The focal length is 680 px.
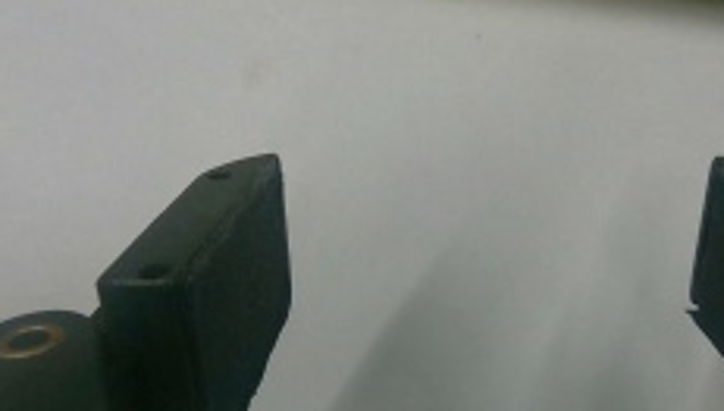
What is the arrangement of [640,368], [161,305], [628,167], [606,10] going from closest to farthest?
[161,305]
[640,368]
[628,167]
[606,10]

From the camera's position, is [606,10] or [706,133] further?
[606,10]

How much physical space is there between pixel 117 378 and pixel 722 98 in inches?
5.23

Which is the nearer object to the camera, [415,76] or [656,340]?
[656,340]

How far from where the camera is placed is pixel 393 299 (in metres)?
0.127

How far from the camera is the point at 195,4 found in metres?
0.177

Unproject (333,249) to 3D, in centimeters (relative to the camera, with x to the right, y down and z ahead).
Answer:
(-0.5, 0.9, 13.5)

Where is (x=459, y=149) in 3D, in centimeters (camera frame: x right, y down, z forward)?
(2.1, -1.2, 14.4)

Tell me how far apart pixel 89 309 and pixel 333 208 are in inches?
1.94

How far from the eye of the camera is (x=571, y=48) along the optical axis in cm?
15.6

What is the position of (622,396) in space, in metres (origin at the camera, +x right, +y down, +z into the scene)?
(0.045, 0.033, 0.112)

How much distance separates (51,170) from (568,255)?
10.9 cm

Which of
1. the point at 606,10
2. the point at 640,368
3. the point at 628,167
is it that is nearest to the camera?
the point at 640,368

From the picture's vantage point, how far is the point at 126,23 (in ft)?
0.576

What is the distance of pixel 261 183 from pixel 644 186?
0.080m

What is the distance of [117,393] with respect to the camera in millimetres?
74

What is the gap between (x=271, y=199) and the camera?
0.100 meters

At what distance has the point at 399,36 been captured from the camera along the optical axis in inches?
6.45

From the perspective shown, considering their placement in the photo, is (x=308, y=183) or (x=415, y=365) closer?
(x=415, y=365)

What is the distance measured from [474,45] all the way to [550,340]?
0.244ft

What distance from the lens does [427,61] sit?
0.521 ft

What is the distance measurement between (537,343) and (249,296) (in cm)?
5.6

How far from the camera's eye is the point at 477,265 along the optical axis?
0.423 ft
